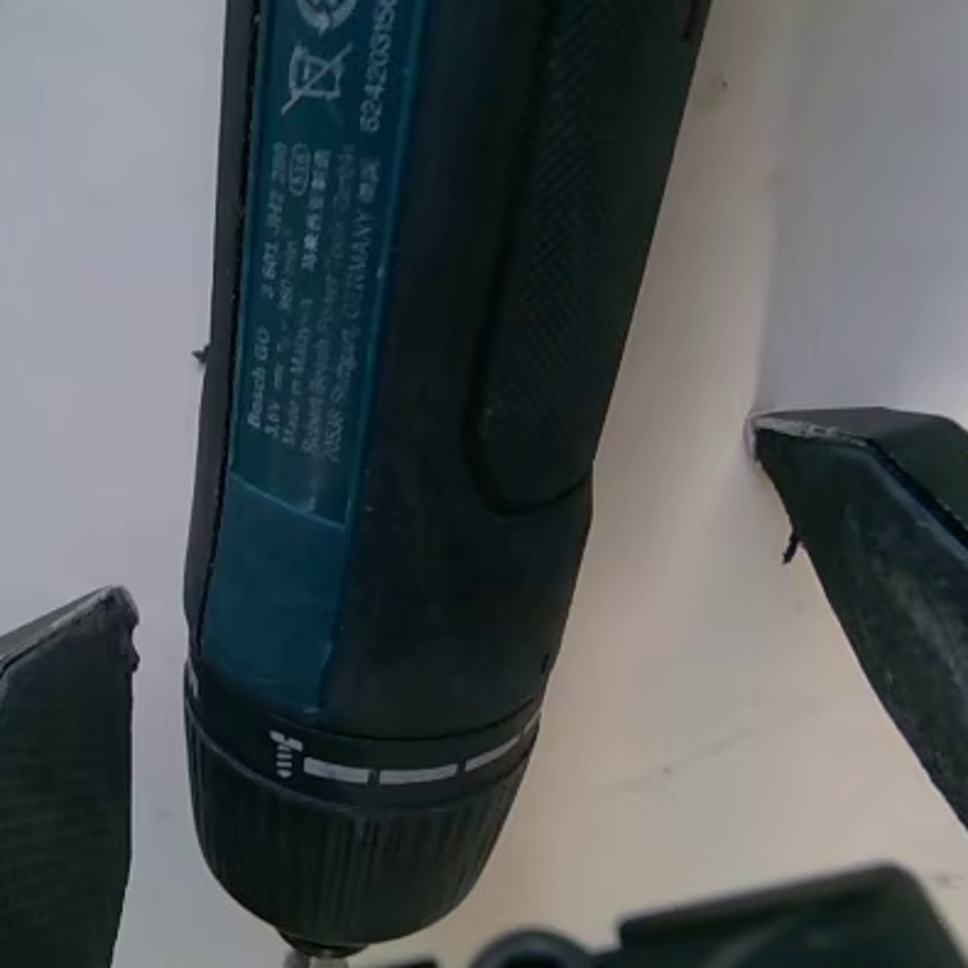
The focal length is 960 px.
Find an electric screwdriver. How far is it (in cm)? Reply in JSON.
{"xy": [454, 82], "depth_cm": 6.5}
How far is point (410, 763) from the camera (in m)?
0.091
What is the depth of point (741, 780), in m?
0.109
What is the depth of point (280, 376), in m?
0.078
